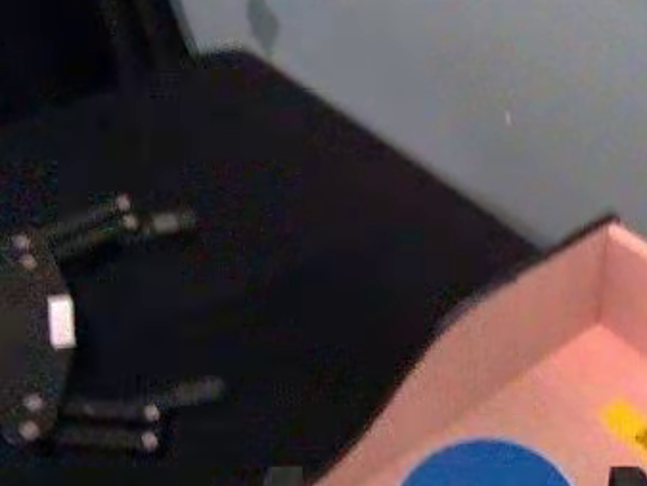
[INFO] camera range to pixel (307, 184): 0.578 metres
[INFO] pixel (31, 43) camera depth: 0.834 metres
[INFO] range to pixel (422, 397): 0.273 metres
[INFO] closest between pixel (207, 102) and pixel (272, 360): pixel (272, 360)
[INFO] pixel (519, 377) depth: 0.301 metres
